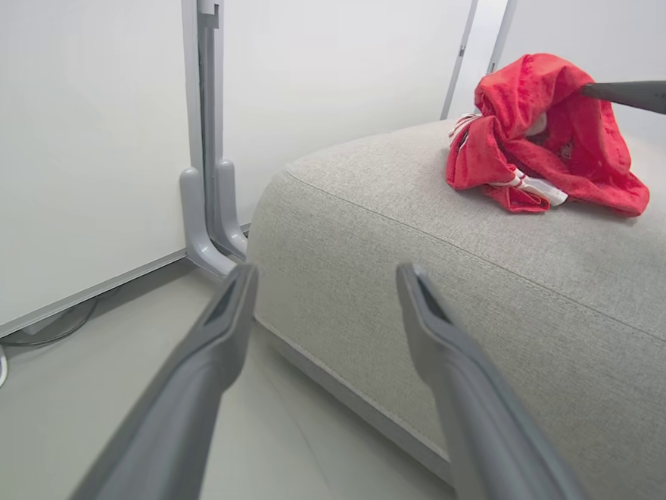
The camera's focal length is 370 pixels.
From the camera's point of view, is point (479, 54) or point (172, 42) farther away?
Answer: point (479, 54)
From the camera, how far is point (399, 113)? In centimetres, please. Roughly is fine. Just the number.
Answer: 123
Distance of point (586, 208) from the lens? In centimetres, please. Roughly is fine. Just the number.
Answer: 37
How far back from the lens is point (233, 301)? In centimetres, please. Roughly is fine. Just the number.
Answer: 9
